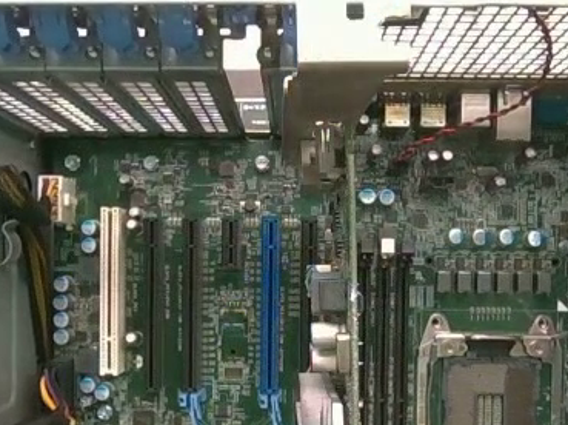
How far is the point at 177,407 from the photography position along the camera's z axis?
0.306 meters

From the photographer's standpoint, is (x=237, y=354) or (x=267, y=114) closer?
(x=267, y=114)

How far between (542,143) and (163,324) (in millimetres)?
219

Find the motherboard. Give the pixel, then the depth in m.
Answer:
[217, 179], 0.320 m

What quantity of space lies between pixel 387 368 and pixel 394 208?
0.083m

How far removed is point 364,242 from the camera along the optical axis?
311 millimetres

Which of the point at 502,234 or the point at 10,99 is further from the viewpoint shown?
the point at 502,234

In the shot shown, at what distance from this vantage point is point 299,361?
12.08 inches

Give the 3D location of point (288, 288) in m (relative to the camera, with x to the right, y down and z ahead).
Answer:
(0.002, 0.040, 0.311)

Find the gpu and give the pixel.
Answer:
(350,347)

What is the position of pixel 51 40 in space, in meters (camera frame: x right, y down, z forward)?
(-0.077, -0.057, 0.209)

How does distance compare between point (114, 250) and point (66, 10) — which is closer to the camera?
point (66, 10)

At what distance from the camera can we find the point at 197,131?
0.309m

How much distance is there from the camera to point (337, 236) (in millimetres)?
316

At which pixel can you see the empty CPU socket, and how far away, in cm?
(487, 408), 30.4 cm

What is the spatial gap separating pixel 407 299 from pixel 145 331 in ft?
0.449

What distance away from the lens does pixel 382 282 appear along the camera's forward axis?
311mm

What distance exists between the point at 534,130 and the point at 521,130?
0.033 metres

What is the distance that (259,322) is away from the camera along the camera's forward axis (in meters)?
0.311

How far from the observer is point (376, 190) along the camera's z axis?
0.318 metres
